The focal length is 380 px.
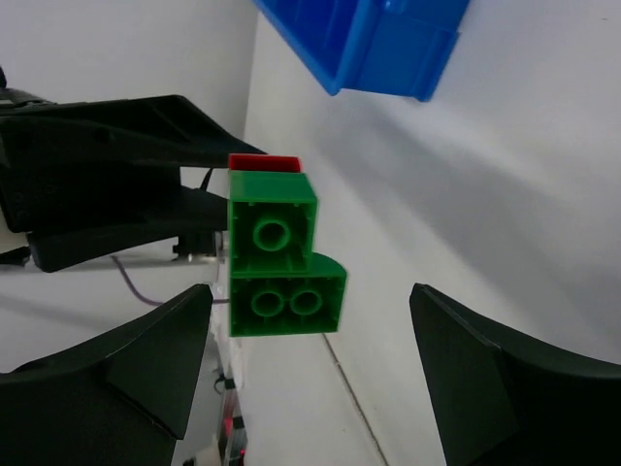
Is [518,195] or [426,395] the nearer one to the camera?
[518,195]

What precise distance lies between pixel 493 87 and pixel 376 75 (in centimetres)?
7.9

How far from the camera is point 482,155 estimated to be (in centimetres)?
25.6

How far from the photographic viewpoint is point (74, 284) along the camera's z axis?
102.7 centimetres

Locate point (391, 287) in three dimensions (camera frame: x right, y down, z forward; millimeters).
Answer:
(69, 47, 356)

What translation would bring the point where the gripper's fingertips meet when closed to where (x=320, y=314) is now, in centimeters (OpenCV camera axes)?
(0.4, 0.8, -0.1)

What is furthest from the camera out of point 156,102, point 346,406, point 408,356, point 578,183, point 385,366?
point 346,406

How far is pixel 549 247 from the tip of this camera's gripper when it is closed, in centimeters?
15.1

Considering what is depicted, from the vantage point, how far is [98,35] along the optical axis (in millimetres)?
724

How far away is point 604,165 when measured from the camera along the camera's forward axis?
18.8cm

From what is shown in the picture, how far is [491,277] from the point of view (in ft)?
0.828

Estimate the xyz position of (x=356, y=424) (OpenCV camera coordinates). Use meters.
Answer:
(0.043, 0.204, 0.414)

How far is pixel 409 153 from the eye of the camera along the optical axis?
0.326 metres

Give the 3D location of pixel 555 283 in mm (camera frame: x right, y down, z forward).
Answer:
(134, 26, 213)

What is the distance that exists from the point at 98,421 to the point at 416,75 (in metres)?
0.290

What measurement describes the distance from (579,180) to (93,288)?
1.160 m

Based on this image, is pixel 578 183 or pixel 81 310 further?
pixel 81 310

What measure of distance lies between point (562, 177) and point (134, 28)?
2.673 ft

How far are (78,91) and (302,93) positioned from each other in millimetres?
528

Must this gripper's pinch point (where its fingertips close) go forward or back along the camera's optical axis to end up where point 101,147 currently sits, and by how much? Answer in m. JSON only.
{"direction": "forward", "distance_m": 0.038}

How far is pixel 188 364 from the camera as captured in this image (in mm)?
121

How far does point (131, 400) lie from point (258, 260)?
0.062m

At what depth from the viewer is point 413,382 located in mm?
329

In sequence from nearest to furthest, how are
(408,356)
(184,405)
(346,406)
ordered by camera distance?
(184,405)
(408,356)
(346,406)

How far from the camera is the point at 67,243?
19.9 cm

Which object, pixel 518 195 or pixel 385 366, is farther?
pixel 385 366

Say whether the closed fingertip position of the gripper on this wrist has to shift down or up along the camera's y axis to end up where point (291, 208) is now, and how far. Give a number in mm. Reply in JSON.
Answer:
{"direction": "up", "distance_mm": 32}
